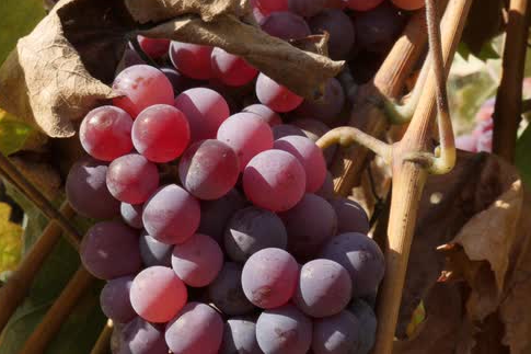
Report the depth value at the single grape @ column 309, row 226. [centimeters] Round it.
The estimated depth of the single grape @ column 309, row 226 from the camera is 34 cm.
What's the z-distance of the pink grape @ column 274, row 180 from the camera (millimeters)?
The distance between the lens and the pink grape @ column 274, row 180 is 333 mm.
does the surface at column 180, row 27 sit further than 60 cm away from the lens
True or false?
false
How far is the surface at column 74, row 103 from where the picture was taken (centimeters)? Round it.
The surface at column 74, row 103 appears at a camera distance of 34 cm.
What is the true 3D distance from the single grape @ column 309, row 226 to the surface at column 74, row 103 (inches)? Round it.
The distance from the single grape @ column 309, row 226 to the surface at column 74, row 103 is 3 in.
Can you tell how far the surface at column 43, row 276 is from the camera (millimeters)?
The distance from the camera to the surface at column 43, row 276 is 449 mm.
